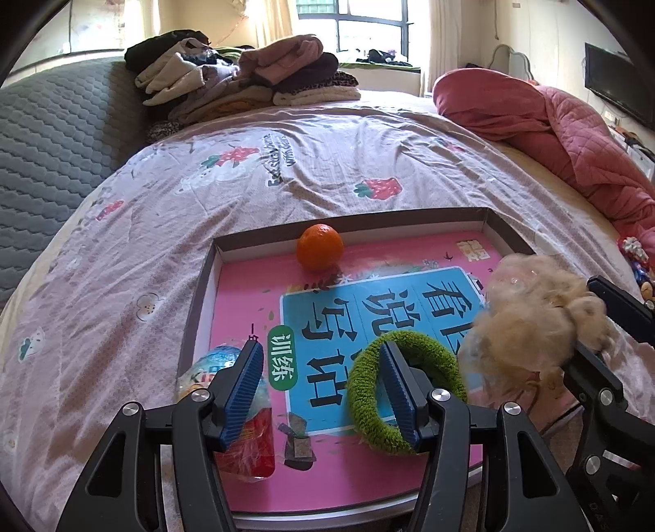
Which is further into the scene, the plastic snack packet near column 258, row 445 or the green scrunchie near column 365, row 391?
Probably the green scrunchie.
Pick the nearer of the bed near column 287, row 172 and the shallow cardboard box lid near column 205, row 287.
The shallow cardboard box lid is the nearer one.
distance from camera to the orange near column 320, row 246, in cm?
The orange near column 320, row 246 sits about 20.1 cm away.
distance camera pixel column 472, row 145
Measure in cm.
44.1 cm from the camera.
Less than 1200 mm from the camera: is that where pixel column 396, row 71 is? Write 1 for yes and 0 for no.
0
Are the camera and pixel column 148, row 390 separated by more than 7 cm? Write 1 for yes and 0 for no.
1
